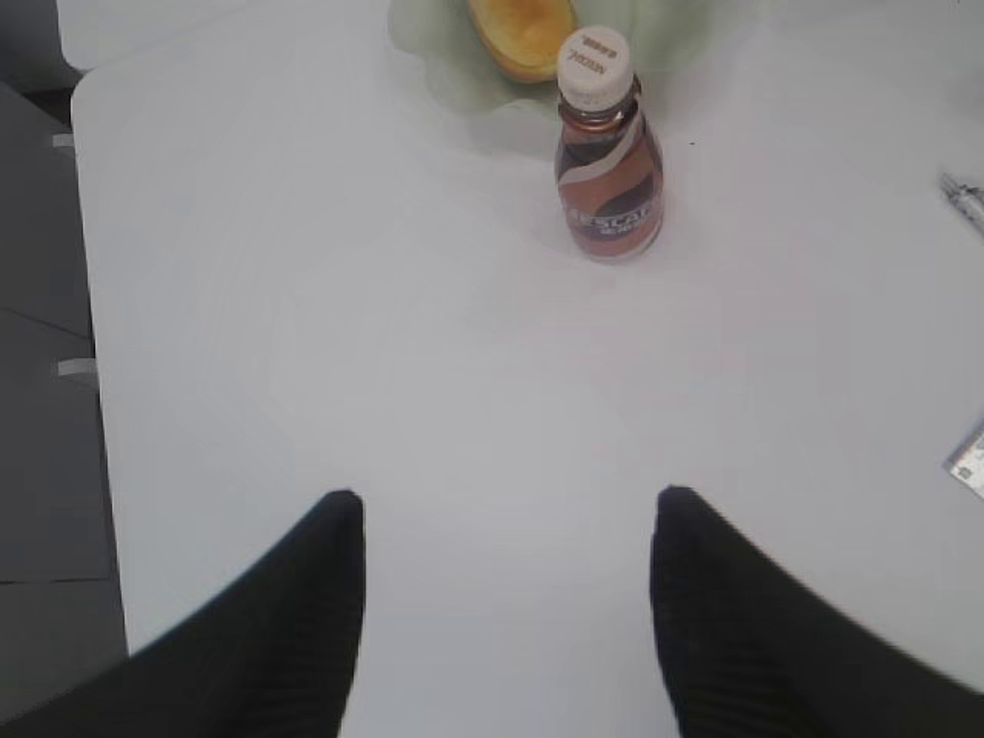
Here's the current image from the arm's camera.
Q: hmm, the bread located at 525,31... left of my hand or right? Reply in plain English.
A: The bread located at 525,31 lies to the gripper's right.
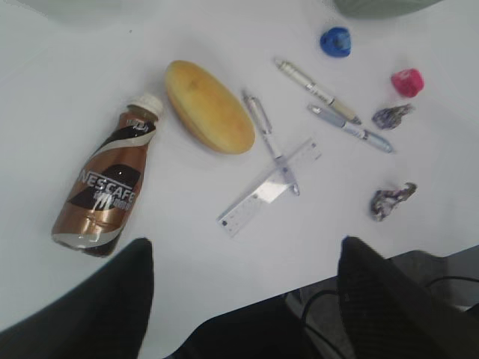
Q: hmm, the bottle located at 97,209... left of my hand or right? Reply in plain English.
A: The bottle located at 97,209 lies to the gripper's left.
